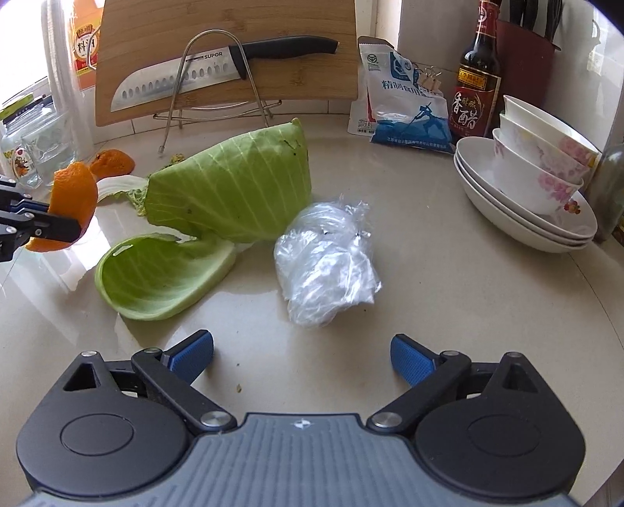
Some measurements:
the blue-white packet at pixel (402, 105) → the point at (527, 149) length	19 cm
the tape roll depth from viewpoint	not in view
